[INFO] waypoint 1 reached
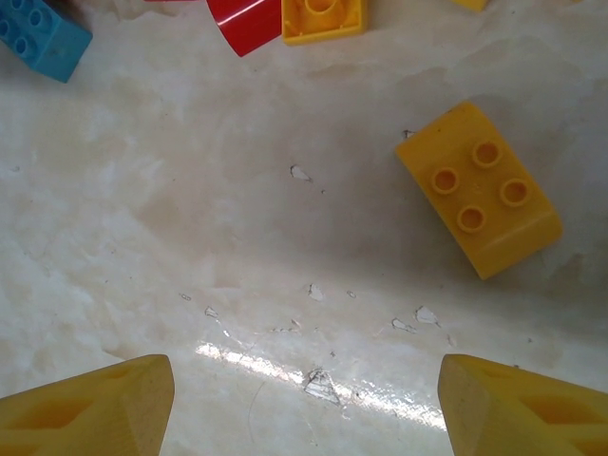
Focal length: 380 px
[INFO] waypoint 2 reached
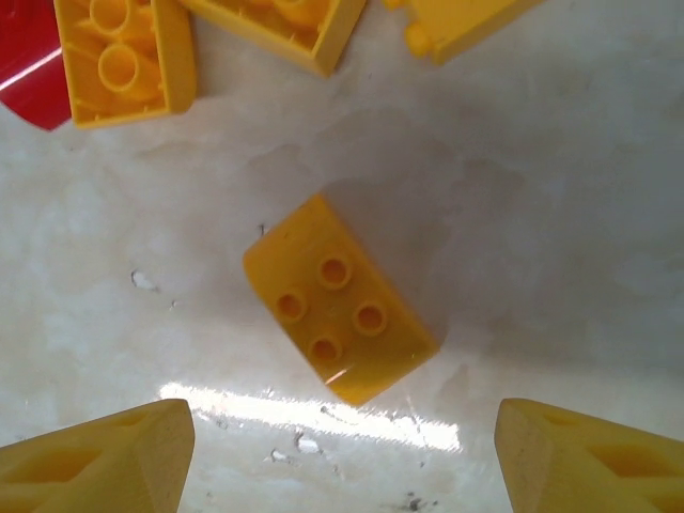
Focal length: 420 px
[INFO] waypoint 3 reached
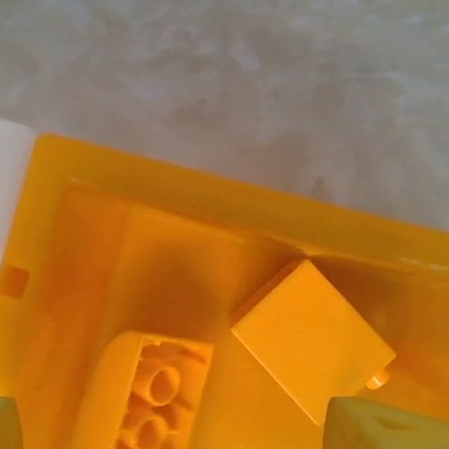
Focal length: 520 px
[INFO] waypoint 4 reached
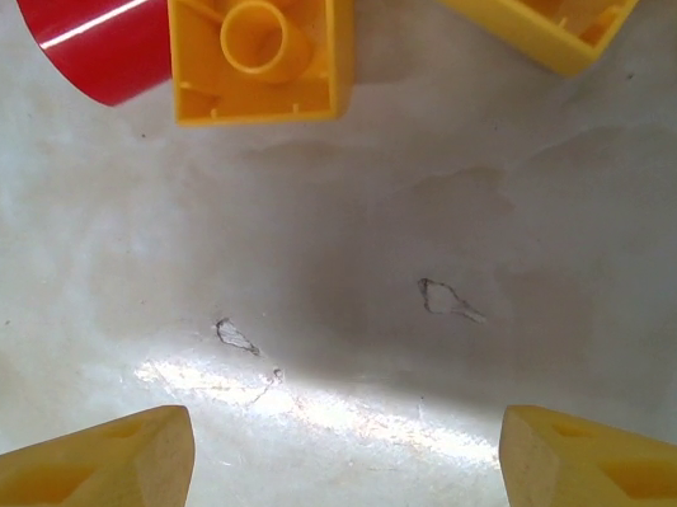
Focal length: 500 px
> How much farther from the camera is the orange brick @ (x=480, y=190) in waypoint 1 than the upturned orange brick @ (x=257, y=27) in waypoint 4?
3.3 cm
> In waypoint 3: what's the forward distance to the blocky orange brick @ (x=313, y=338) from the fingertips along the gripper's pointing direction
5.3 cm
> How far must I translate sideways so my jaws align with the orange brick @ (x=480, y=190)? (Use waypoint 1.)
Right: 6.1 cm
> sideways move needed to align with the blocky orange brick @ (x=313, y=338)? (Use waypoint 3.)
Right: 4.2 cm
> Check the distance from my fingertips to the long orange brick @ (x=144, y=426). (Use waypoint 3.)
6.2 cm
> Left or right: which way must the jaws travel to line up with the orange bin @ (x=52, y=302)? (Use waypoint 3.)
Left
